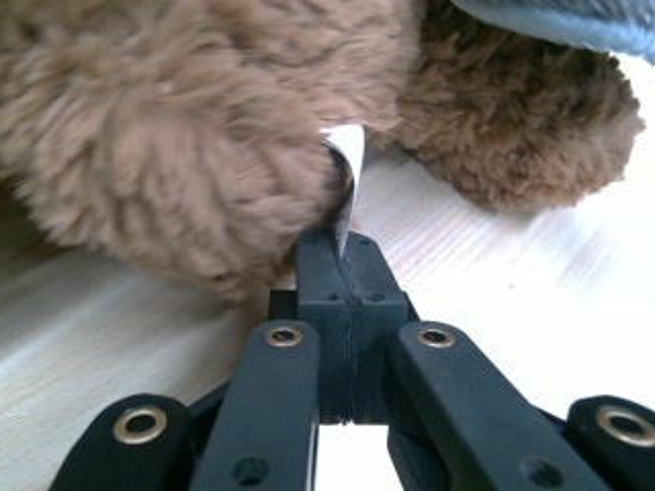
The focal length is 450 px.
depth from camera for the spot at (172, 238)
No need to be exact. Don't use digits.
Ten centimetres.

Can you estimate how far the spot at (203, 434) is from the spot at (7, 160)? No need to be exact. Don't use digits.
Six centimetres.

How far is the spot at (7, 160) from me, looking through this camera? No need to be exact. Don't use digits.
Eight centimetres.

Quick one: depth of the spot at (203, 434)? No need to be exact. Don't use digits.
Six centimetres.

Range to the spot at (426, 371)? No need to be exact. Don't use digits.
Six centimetres.

